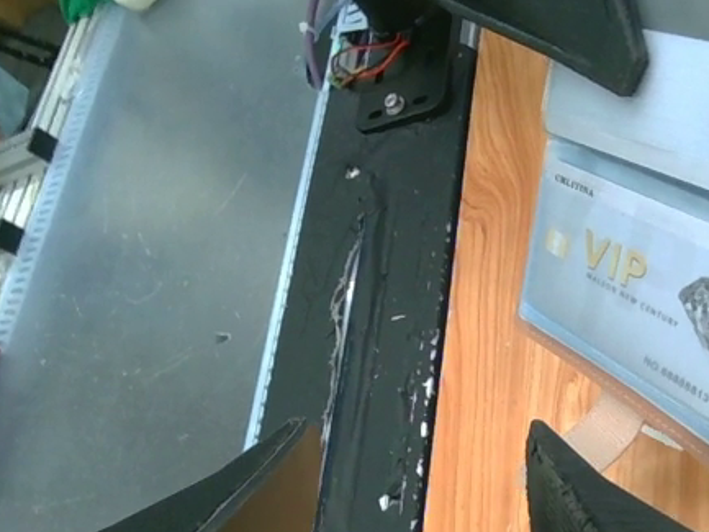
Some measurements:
Relative to the black base rail near <370, 333>, is the gripper on the left side?
A: No B: Yes
=> A: No
Which lateral side of the fingertips, as seen in the photo, is the whitish-grey VIP card near <649, 300> on?
A: left B: right
=> B: right
Which way does the black base rail near <370, 333> need to move relative to the camera to reach the whitish-grey VIP card near <649, 300>, farther or closer?
A: farther B: closer
=> B: closer
